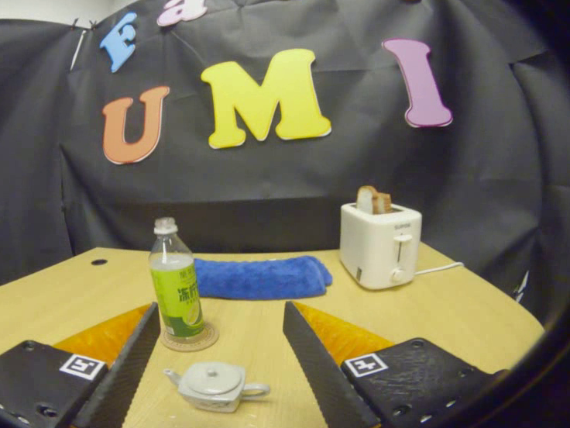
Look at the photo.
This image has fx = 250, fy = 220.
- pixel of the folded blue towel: column 261, row 276
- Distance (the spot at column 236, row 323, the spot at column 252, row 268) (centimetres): 20.4
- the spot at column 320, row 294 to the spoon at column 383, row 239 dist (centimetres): not in frame
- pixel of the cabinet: not in frame
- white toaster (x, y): column 380, row 243
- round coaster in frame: yes
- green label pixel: column 176, row 283
